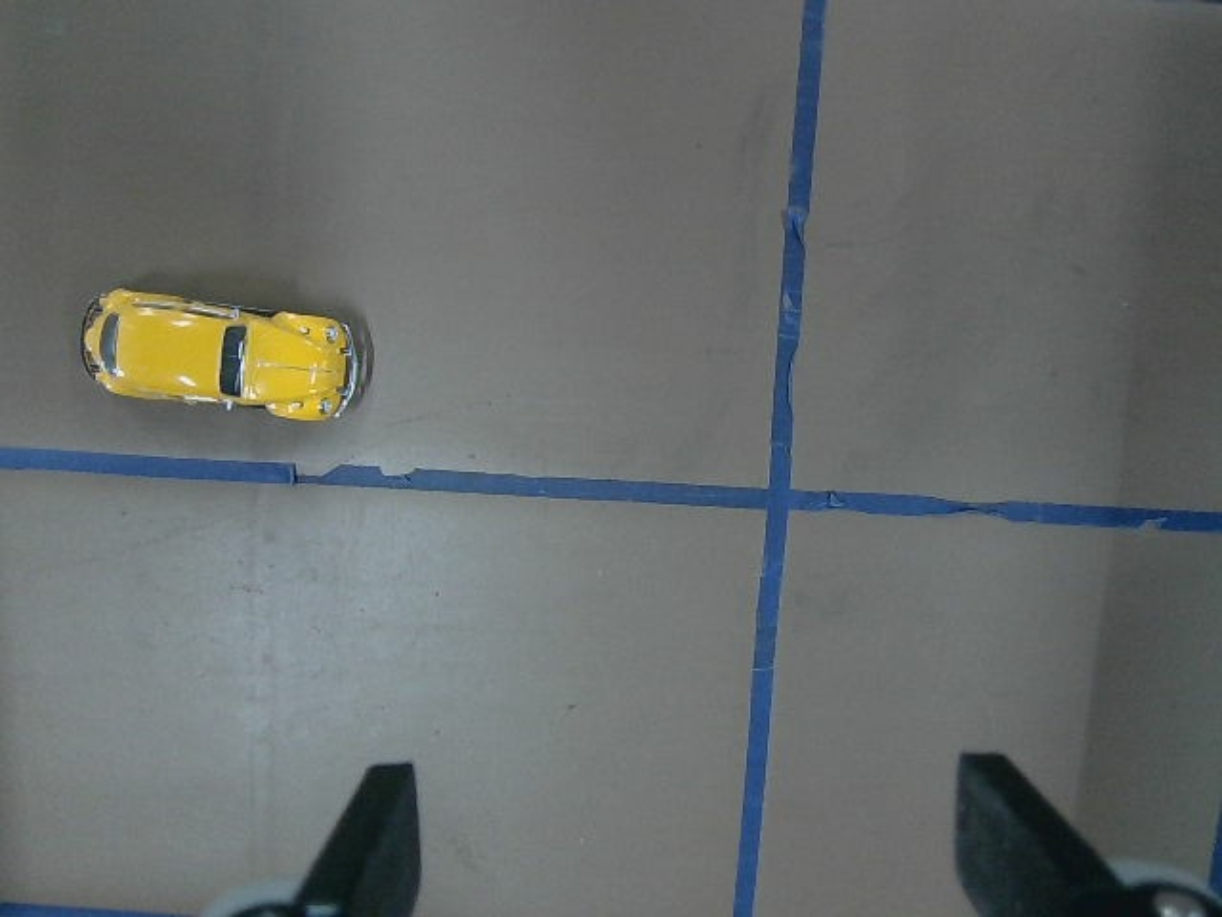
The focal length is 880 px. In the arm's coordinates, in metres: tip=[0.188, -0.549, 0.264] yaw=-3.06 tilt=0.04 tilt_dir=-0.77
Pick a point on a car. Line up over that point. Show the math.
Car: pixel (149, 344)
Spot straight below the gripper: (656, 542)
Error right in the image ≈ -0.217 m
Error up in the image ≈ 0.097 m
Image right, in the arm's axes = (cos(yaw), sin(yaw)) = (cos(-3.06), sin(-3.06)) = (-0.997, -0.082)
Image up, in the arm's axes = (-sin(yaw), cos(yaw)) = (0.082, -0.997)
Move = error right × image right + error up × image up = -0.217 × (-0.997, -0.082) + 0.097 × (0.082, -0.997) = (0.224, -0.079) m
New position = tip + move = (0.188, -0.549) + (0.224, -0.079) = (0.412, -0.628) m
Length of the move = √(0.224² + (-0.079)²) = 0.238 m
Lined up before moving (within 0.02 m)? 0.238 ≥ 0.02, so no
